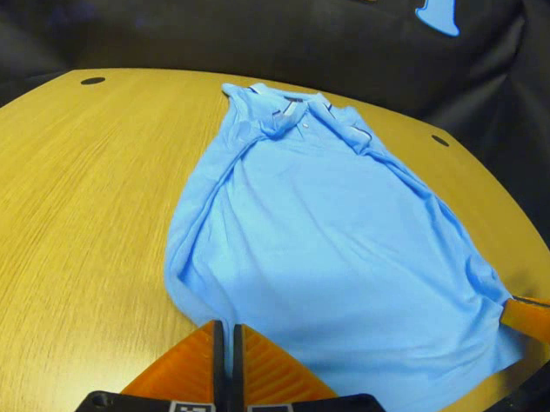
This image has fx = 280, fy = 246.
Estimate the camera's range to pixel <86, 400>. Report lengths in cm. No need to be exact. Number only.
5

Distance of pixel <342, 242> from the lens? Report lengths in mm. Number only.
227

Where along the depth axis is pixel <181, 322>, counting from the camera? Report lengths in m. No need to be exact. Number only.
0.15

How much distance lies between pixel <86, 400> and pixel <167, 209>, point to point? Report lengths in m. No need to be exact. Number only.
0.18

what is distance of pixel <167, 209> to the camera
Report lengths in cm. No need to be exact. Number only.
22

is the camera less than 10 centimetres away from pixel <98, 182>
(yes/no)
No

